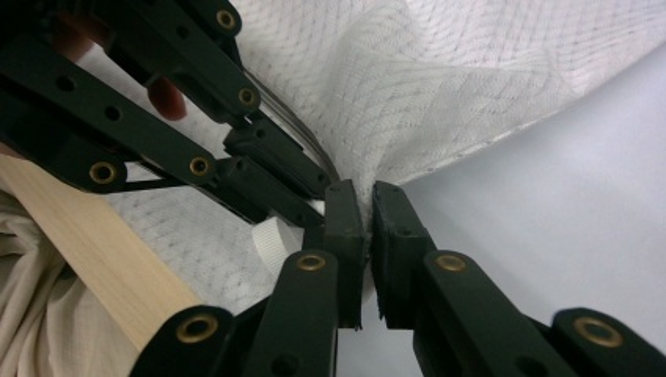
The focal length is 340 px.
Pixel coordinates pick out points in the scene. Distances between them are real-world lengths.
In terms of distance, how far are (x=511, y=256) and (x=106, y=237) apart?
0.202m

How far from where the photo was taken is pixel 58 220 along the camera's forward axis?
18.0 centimetres

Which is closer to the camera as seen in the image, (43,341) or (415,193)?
(415,193)

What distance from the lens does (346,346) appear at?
156 mm

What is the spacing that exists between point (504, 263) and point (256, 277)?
0.372 feet

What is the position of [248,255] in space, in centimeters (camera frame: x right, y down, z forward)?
(-3.7, 2.9, 15.2)

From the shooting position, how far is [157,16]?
90 millimetres

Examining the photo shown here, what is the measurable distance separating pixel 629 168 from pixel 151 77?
0.685 feet

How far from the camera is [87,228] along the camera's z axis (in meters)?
0.178

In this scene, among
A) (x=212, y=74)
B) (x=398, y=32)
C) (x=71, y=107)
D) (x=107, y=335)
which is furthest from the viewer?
(x=107, y=335)

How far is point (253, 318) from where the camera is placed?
0.064m

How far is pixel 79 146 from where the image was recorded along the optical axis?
81 mm

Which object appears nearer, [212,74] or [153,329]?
[212,74]

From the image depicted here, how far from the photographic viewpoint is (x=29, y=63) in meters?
0.072

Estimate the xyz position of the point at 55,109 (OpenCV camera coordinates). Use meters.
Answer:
(-0.063, -0.018, 0.077)

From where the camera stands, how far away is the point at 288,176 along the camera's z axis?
9.6 centimetres

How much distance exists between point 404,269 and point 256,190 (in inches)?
1.66

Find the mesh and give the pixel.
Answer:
(440, 87)
